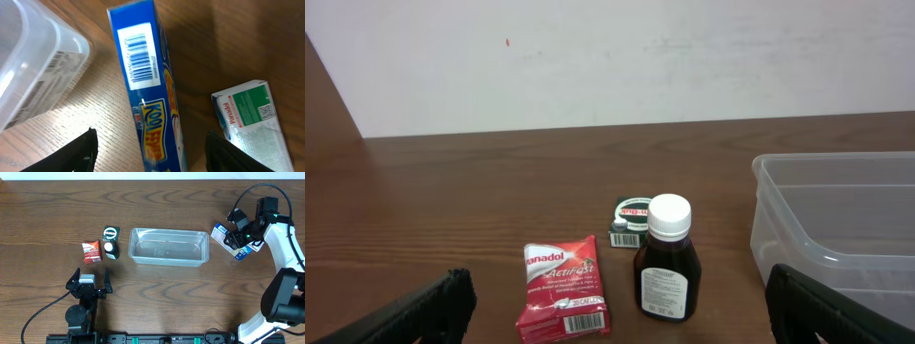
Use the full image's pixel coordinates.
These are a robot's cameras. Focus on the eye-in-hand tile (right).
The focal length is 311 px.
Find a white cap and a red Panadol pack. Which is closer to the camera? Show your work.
White cap: pixel (669, 216), depth ≈ 20.7 cm
Red Panadol pack: pixel (562, 286), depth ≈ 25.1 cm
Depths: 20.7 < 25.1
Closer: white cap
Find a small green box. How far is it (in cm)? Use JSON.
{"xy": [633, 220], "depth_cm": 33.1}
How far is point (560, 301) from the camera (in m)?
0.241
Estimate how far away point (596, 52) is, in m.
0.548
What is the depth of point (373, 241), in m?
0.370
